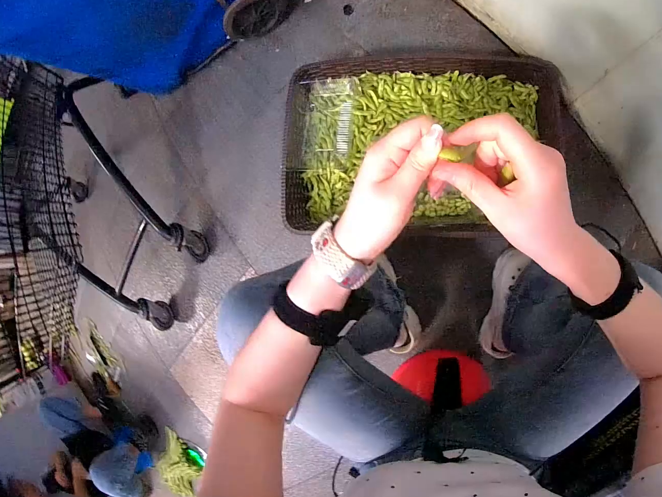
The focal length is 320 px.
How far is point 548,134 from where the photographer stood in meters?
0.597

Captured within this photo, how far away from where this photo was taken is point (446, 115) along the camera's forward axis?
2.079ft

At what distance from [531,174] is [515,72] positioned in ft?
2.104

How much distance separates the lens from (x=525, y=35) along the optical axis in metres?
0.509

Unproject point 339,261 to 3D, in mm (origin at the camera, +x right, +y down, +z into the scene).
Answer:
(6, 10, 237)

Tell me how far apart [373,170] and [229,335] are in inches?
9.47

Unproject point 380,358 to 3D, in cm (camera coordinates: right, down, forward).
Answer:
(11.8, 28.8, 78.6)

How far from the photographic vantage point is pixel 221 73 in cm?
85.1

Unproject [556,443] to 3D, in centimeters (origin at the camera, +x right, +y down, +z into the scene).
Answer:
(32.3, 32.1, 32.9)

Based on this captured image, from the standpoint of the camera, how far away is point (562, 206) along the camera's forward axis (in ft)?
0.524

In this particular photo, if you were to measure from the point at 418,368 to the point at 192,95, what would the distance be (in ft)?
3.472

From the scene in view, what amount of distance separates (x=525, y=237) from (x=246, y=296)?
0.278 meters

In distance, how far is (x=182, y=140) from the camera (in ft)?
3.029

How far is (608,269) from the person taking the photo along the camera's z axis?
164 millimetres

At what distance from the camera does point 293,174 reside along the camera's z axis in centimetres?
71.4

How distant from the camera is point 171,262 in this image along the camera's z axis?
0.989 meters

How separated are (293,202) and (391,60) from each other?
0.399 metres

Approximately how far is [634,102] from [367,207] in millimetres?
630
